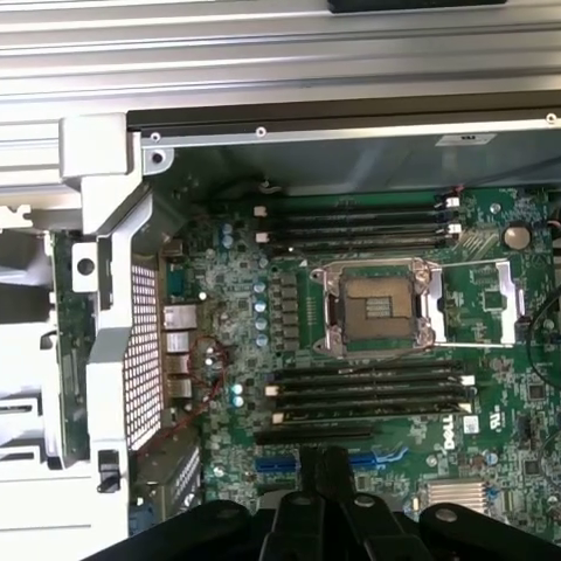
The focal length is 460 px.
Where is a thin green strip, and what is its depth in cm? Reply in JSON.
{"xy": [70, 351], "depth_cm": 31.2}
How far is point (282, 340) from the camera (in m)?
0.361
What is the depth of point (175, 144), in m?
0.216
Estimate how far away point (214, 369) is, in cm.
35.8
